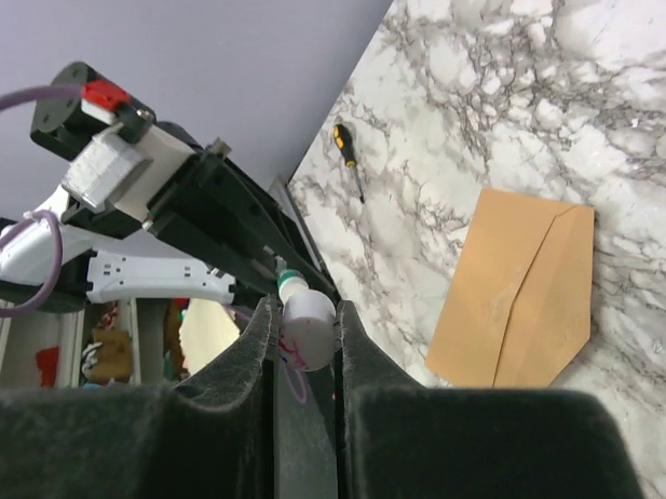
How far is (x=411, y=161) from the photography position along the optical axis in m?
0.59

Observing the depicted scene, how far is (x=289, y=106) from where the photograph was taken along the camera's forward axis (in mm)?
801

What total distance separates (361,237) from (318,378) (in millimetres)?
232

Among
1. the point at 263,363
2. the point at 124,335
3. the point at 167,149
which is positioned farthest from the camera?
the point at 124,335

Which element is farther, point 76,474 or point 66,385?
point 66,385

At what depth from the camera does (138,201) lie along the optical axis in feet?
0.91

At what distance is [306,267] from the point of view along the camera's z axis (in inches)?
11.88

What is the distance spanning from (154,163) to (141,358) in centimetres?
284.5

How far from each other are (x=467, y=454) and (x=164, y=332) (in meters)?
3.30

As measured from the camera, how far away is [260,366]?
8.7 centimetres

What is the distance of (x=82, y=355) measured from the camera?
7.361 feet

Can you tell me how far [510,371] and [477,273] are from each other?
0.11m

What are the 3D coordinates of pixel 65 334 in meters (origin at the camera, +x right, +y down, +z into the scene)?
(-1.539, 0.487, 2.408)

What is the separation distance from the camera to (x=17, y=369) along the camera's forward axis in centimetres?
227.1

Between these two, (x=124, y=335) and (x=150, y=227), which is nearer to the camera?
(x=150, y=227)

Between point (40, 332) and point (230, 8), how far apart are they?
2.57 meters

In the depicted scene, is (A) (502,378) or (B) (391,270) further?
(B) (391,270)

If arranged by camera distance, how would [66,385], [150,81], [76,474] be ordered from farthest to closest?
[66,385] > [150,81] > [76,474]

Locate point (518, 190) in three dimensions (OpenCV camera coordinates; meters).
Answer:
(0.198, -0.063, 0.450)

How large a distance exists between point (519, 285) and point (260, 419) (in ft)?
1.34

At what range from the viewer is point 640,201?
0.36 m

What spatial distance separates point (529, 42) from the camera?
0.47m

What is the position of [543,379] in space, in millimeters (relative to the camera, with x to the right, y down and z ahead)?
(197, 121, 391)
